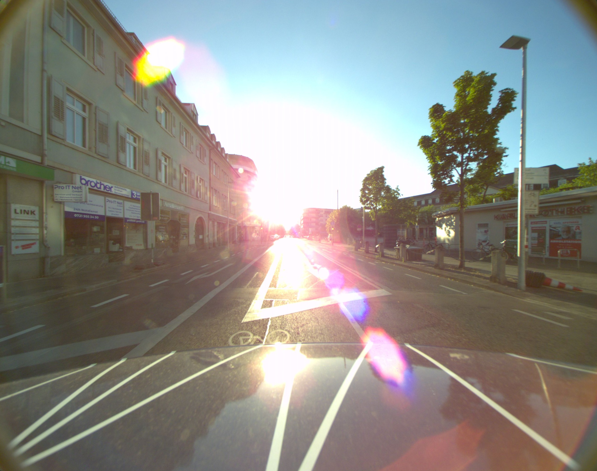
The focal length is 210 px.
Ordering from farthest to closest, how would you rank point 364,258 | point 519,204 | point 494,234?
point 494,234
point 364,258
point 519,204

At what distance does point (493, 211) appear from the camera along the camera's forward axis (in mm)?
16694

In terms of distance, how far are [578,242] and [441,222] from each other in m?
11.4

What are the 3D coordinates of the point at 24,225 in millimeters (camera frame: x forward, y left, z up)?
(6658, 8738, 401)

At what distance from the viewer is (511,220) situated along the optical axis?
15507 mm

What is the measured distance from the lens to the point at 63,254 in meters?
7.89

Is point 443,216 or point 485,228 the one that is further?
point 443,216

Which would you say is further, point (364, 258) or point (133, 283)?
point (364, 258)

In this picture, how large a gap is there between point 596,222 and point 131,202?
2478cm

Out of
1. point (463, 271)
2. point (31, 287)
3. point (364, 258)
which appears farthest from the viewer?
point (364, 258)

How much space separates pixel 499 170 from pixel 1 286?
37.1 metres

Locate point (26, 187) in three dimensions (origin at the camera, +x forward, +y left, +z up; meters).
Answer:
(6.68, 8.71, 1.61)

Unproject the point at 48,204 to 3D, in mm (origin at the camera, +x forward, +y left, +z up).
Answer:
(7326, 8781, 1173)

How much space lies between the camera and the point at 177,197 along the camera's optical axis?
15776 mm

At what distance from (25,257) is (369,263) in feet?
46.6

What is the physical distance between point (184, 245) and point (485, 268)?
19453 mm

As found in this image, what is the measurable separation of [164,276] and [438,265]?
11.7m

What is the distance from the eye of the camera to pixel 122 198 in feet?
34.4

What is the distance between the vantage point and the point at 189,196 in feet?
58.1

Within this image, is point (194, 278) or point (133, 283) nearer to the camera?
point (133, 283)

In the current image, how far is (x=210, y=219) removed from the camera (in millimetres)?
22039

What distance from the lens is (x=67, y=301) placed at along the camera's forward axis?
5.43m

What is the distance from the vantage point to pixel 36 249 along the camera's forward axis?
22.7 feet
